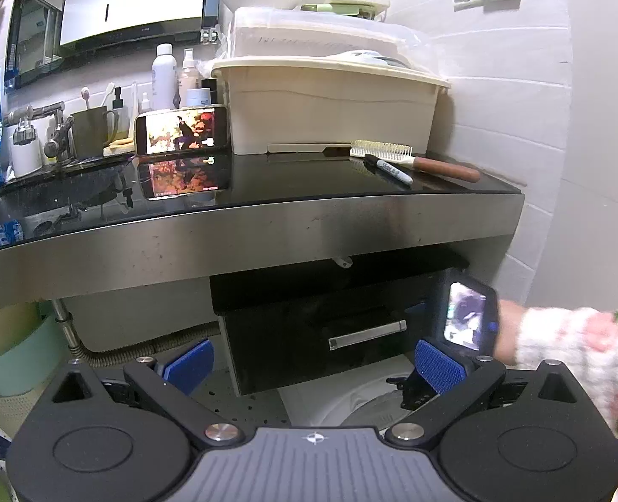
lens-to-cream dish rack located at (x=329, y=97) distance (inches) = 18.4
measured depth of the silver bar handle located at (x=367, y=333) (inches) = 19.4
the black marker located at (x=387, y=167) distance from viewpoint (inches) = 15.7
the steel counter located at (x=249, y=233) vs the brown handle located at (x=418, y=160) farther = brown handle
the black drawer located at (x=308, y=335) depth (from camera) (inches) = 18.9
distance from camera to the phone located at (x=183, y=130) (inches) = 19.2
point (x=493, y=84) distance to camera (inches) = 16.7
the brown handle located at (x=418, y=160) → the black marker located at (x=387, y=167) length (inches) = 2.7
